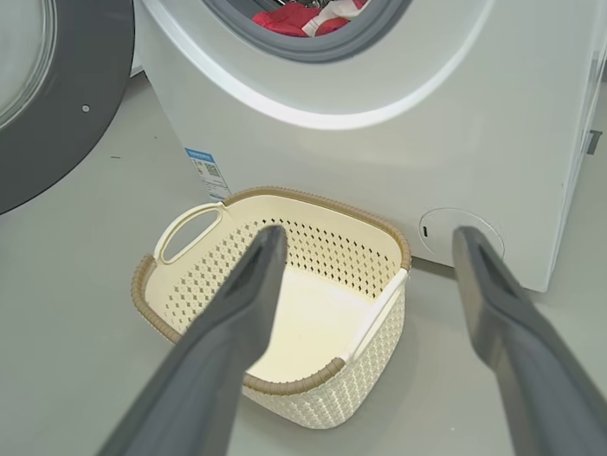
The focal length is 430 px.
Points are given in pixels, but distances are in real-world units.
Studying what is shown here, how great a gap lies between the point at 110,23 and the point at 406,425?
565 millimetres

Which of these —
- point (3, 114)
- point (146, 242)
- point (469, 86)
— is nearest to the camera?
point (469, 86)

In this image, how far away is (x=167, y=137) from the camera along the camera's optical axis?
1119 mm

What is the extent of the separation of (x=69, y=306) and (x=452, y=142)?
644 mm

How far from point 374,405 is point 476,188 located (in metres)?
0.270

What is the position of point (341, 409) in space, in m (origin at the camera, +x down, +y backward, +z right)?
(0.190, -0.440, 0.039)

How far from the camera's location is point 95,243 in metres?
0.841

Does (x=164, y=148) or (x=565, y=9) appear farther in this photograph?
(x=164, y=148)

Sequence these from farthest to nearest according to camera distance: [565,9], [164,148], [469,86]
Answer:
1. [164,148]
2. [469,86]
3. [565,9]

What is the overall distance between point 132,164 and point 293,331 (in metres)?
0.678

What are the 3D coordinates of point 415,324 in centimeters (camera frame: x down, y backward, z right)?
(12.5, -54.0, 14.5)

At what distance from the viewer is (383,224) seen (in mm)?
483

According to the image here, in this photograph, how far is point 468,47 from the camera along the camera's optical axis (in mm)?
357

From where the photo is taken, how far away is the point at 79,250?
2.741ft

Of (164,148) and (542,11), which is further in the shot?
(164,148)

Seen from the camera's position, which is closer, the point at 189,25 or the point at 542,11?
the point at 542,11

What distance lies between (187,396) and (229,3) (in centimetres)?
51.5

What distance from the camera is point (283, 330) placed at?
1.895 feet

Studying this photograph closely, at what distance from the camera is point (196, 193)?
89.5 cm

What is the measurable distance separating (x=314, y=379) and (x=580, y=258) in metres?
0.425

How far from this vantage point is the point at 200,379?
73mm

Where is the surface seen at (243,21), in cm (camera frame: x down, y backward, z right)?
(-23.7, -49.6, -6.8)

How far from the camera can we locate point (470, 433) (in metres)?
0.423
